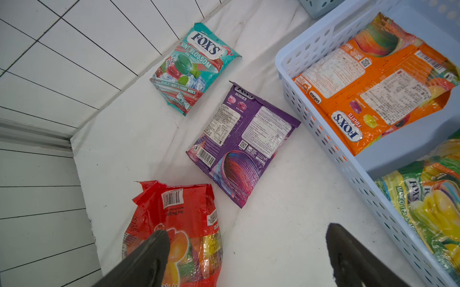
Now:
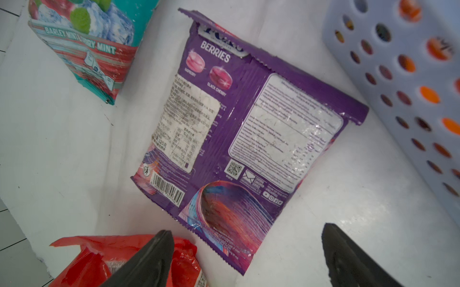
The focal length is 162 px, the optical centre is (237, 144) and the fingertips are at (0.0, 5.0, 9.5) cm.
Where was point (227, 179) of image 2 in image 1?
[239, 149]
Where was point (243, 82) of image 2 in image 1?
[251, 108]
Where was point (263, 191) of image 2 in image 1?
[256, 156]
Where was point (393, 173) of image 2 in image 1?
[316, 153]
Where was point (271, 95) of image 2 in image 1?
[261, 113]
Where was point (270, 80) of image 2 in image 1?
[261, 108]
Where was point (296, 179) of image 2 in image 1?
[272, 151]
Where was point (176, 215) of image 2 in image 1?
[208, 173]
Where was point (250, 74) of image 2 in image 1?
[254, 105]
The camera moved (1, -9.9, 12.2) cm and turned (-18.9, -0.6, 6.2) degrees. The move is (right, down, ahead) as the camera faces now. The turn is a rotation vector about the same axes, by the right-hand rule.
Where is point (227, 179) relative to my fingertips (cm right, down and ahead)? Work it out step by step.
Match in image 1: (239, 149)
Lens distortion: small
Corrected for the turn = (239, 149) rotated by (18.9, 0.6, -6.2) degrees = (238, 94)
Shift in y = 94 - 179 = -85 px
Pixels from centre = 94 - 144 = -50 px
Depth = (focal length · move down - pixels from centre · move ahead) / shift = (162 · (-9.9) - (-50) · 12.2) / (-85) = (-1603.8 - (-610)) / (-85) = -993.8 / (-85) = 11.7 cm
Right of the camera = (x - centre x) · depth / focal length = (227 - 237) · 11.7 / 162 = -0.7 cm
Down from the camera = (y - centre y) · depth / focal length = (179 - 144) · 11.7 / 162 = 2.5 cm
From the fingertips = (right, down, depth) - fingertips = (-0.7, 2.5, 11.7) - (0.0, 5.0, 9.5) = (-0.7, -2.5, 2.2) cm
Would closing now pinch that exact spot? no
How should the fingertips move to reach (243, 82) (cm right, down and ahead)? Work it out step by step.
Match in image 1: (251, 108)
Lens distortion: small
Corrected for the turn = (251, 108) rotated by (18.9, 0.6, -6.2) degrees = (247, 43)
Shift in y = 43 - 82 = -39 px
Pixels from centre = 43 - 144 = -101 px
Depth = (focal length · move down - pixels from centre · move ahead) / shift = (162 · (-9.9) - (-101) · 12.2) / (-39) = (-1603.8 - (-1232.2)) / (-39) = -371.6 / (-39) = 9.5 cm
Right of the camera ≈ 0.3 cm
Down from the camera ≈ -3.4 cm
From the fingertips = (right, down, depth) - fingertips = (0.3, -3.4, 9.5) - (0.0, 5.0, 9.5) = (0.3, -8.4, 0.0) cm
Would closing now pinch that exact spot? no
